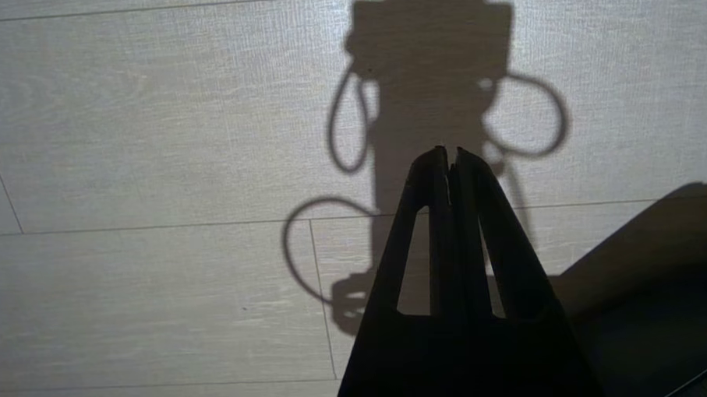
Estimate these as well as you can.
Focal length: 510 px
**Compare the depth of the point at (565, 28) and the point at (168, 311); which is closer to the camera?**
point at (565, 28)

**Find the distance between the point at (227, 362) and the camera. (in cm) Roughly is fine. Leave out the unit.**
57

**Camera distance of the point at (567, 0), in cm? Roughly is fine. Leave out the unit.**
38

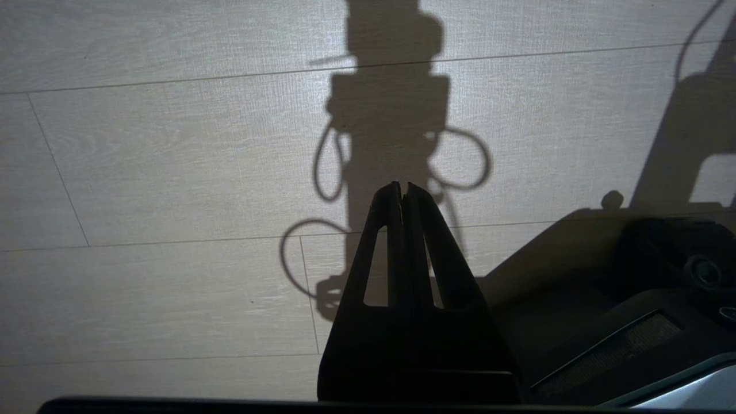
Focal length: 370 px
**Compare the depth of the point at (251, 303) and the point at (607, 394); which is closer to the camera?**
point at (607, 394)

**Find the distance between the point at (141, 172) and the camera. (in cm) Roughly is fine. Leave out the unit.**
45

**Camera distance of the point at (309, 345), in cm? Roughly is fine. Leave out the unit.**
55

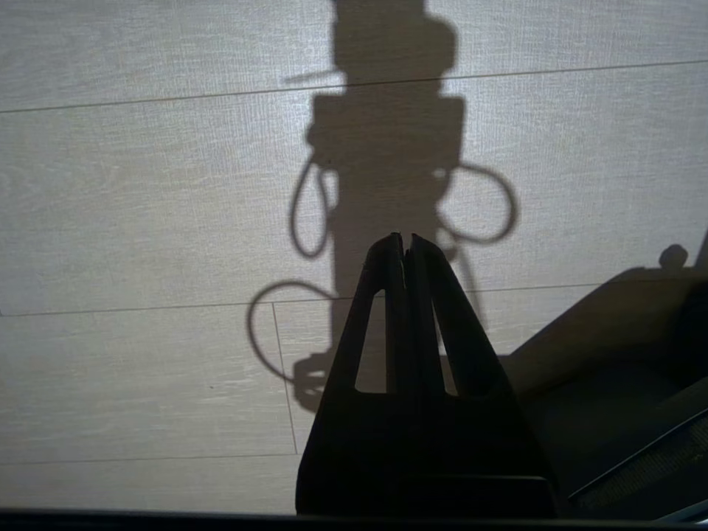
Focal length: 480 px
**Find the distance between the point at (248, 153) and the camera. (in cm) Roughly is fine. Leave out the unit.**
43

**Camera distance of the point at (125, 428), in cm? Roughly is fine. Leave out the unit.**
55

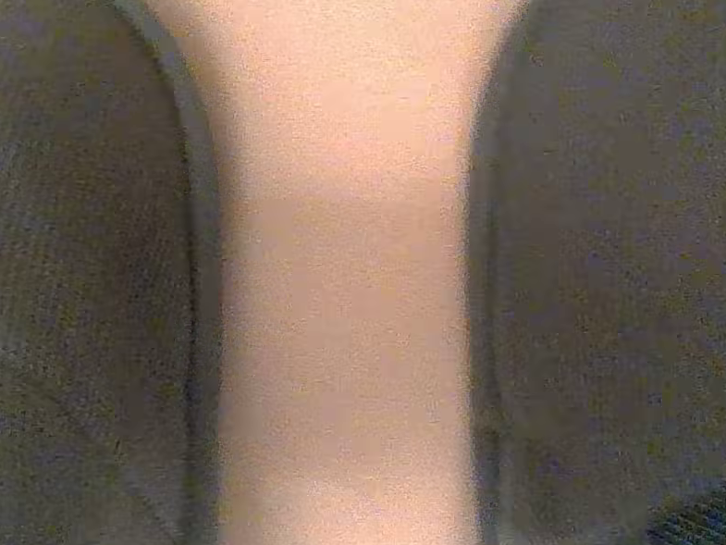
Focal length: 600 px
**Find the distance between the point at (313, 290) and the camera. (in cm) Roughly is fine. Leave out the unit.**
14

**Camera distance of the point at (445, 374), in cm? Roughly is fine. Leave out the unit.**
13

